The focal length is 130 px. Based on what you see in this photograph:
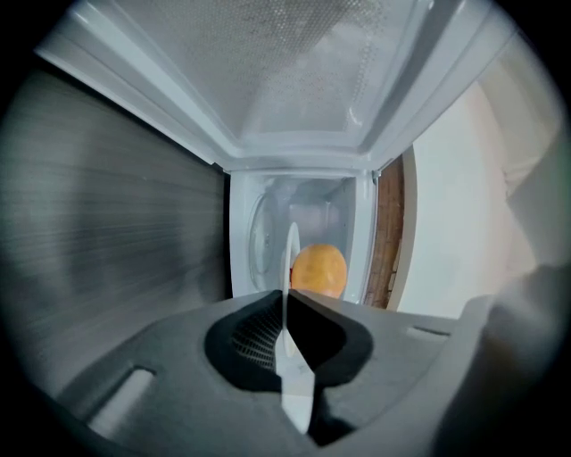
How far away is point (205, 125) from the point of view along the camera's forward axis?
0.102 m

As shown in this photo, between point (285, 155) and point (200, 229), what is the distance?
15.9cm

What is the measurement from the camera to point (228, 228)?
0.815 feet

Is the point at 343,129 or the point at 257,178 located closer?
the point at 343,129

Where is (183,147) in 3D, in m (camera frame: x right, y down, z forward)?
(-0.131, -0.100, 0.133)

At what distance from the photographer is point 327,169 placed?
0.609 feet

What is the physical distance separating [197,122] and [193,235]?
0.139 metres

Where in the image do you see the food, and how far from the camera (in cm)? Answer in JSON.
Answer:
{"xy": [318, 271], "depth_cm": 12.6}

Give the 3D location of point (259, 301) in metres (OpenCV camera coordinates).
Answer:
(-0.018, 0.052, 0.085)

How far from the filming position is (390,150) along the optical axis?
0.110 meters

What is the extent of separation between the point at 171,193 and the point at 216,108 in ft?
0.348

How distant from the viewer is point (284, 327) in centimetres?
10.0

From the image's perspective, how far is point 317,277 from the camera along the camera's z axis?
12.6cm

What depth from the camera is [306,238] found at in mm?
475

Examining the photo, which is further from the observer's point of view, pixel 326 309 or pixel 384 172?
pixel 384 172

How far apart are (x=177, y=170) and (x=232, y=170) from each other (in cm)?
8.7

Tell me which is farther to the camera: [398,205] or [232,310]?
[398,205]

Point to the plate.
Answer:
[291, 260]

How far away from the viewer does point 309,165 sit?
0.181 meters
